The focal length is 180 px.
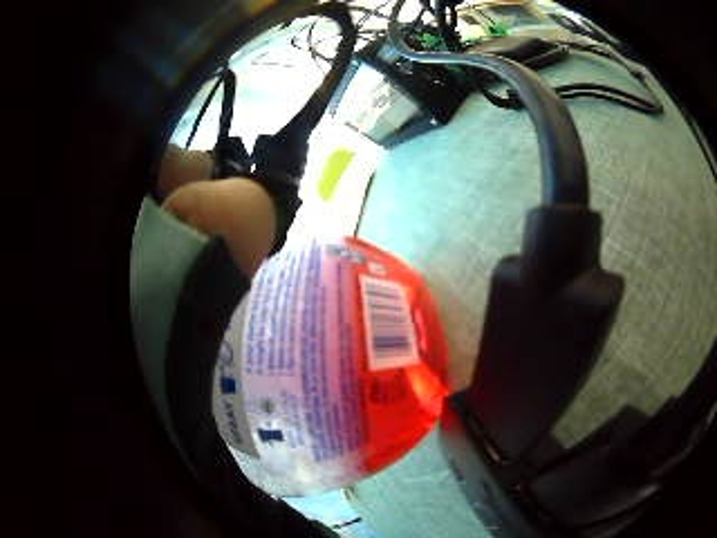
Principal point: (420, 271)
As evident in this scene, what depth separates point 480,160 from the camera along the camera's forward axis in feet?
0.322

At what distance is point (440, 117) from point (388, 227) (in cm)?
11.6

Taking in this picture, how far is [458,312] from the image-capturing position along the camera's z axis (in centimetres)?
8.4

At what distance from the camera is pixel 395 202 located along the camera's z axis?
158 mm

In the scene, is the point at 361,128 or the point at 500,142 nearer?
the point at 500,142

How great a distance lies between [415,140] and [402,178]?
5.9 centimetres

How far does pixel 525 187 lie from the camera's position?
2.90 inches

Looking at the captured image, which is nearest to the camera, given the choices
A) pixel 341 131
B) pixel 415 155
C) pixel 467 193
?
pixel 467 193

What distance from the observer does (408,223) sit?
13.3 cm

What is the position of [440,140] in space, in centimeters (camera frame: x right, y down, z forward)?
(1.8, -11.9, 13.8)

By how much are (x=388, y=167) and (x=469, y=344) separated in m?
0.213

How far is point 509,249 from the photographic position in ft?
0.242

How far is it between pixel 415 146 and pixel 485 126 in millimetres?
89

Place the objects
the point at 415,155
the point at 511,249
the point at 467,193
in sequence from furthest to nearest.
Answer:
the point at 415,155, the point at 467,193, the point at 511,249

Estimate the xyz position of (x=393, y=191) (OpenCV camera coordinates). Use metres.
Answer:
(-0.027, -0.079, 0.170)

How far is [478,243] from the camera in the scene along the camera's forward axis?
8.6 cm

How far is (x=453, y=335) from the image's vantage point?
0.083 metres

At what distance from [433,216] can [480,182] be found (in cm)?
3.7

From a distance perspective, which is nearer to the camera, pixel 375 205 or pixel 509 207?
pixel 509 207

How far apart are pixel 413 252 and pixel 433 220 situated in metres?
0.024

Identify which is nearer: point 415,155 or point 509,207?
point 509,207

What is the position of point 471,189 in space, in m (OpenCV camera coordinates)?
(0.030, -0.048, 0.098)

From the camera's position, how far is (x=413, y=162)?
159mm
